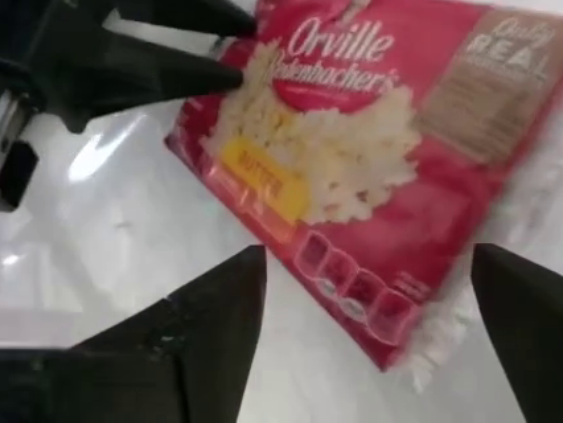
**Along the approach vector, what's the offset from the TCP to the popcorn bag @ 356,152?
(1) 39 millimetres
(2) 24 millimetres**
(1)

